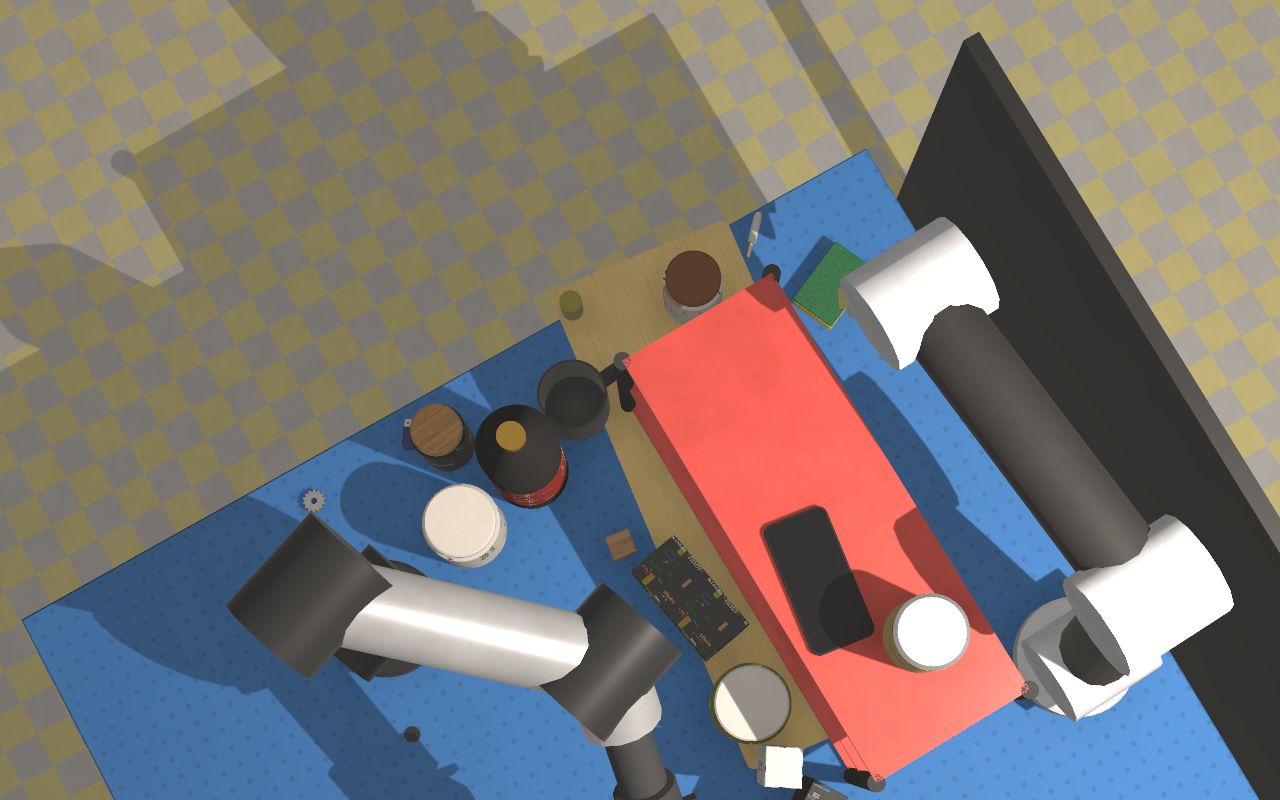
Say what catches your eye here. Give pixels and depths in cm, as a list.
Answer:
- can (926, 633): 200.3 cm

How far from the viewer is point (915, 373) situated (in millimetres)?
2456

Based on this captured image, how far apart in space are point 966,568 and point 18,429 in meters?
1.460

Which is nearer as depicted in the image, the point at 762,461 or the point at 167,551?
the point at 762,461

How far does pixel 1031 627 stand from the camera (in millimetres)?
2374

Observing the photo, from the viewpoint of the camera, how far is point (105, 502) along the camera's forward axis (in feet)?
10.043

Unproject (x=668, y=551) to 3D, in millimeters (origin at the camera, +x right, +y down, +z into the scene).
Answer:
(32, 170, 2350)

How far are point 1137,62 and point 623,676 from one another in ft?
5.317

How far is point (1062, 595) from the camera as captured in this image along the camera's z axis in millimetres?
2414

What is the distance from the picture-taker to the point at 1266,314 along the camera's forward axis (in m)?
3.075

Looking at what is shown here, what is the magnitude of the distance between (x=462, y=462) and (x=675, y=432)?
1.184 ft

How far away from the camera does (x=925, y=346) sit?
1.950 m

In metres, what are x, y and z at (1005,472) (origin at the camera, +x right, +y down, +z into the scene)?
(0.338, 0.067, 1.933)

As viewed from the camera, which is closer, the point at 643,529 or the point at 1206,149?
the point at 643,529

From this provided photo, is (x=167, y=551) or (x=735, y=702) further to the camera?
(x=167, y=551)

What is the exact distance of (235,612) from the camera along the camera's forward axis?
1831mm

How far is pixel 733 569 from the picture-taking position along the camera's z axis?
2.413 metres

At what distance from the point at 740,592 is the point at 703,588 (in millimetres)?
90
